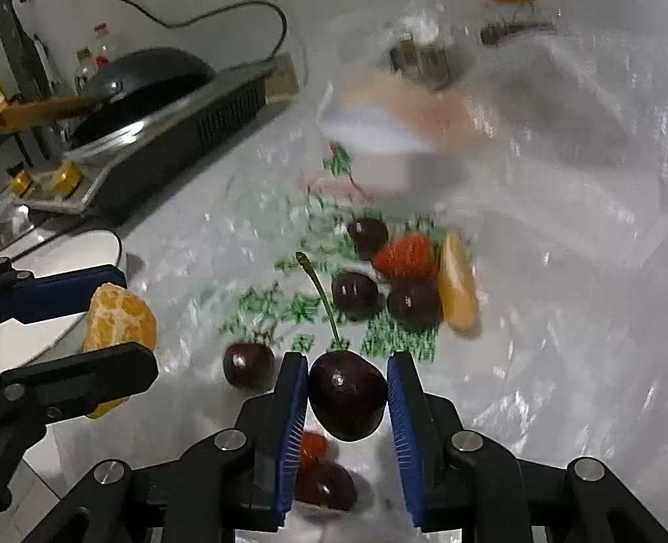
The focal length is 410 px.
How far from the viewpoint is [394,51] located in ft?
1.609

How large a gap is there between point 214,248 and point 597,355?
24.9 centimetres

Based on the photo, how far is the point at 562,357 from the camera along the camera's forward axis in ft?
0.577

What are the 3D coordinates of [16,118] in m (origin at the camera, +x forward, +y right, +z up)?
(0.330, -0.360, 0.166)

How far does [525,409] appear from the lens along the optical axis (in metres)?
0.164

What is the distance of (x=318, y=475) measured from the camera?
0.482ft

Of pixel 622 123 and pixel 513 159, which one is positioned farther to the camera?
pixel 513 159

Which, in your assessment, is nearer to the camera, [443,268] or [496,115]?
[496,115]

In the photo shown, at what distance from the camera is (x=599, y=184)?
14.2 cm

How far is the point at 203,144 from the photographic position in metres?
0.525

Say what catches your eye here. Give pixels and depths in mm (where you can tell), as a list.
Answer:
- bag (616, 287)
- black wok (140, 82): 533 mm
- dark cherry (346, 394): 117 mm
- strawberry (405, 254): 230 mm
- orange wedge (459, 290): 207 mm

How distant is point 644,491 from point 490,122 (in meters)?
0.180

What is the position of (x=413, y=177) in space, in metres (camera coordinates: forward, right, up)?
(0.244, 0.049, 0.058)

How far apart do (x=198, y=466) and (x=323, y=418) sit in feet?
0.186

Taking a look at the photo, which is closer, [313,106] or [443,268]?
[443,268]

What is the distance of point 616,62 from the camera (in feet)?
0.294

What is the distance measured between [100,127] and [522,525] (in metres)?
0.635

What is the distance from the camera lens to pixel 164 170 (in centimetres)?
47.5
